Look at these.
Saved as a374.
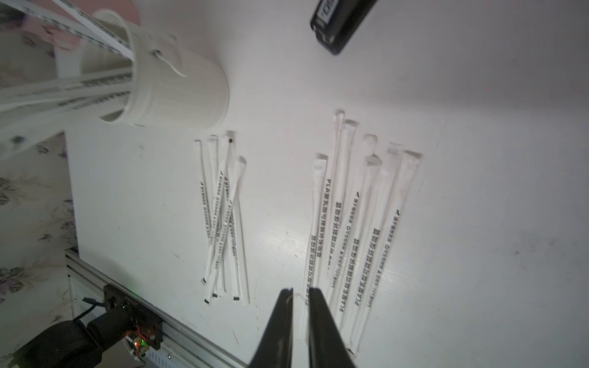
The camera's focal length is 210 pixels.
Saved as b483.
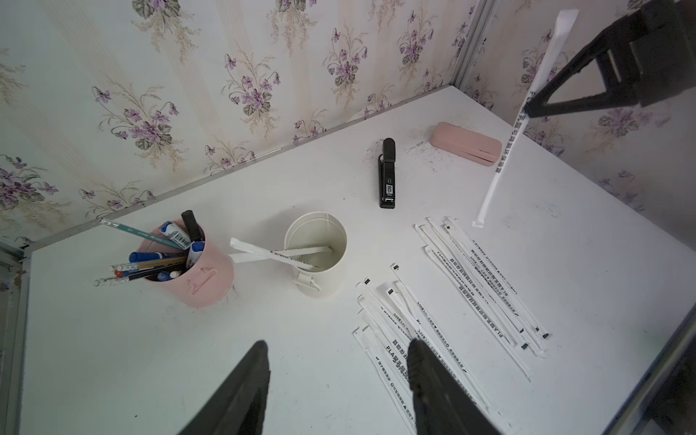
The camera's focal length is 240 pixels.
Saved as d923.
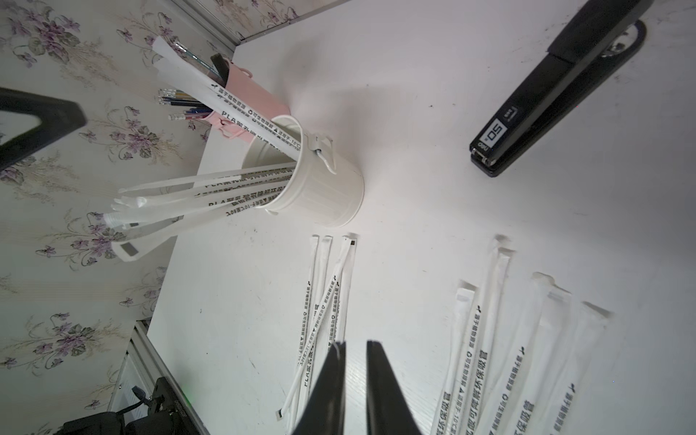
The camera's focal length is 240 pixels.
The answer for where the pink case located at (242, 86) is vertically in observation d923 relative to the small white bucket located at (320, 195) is up.
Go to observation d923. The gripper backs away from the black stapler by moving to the left.
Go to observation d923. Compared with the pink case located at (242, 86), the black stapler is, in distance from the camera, closer.
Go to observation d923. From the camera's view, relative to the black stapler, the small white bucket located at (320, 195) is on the left.
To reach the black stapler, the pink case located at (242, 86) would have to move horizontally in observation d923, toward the right.
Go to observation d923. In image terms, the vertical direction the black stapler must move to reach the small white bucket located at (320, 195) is down.
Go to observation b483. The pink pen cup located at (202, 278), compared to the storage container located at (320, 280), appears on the left side in the image.
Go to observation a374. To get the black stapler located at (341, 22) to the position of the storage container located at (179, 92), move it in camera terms 16 cm left, 5 cm down and 3 cm forward.
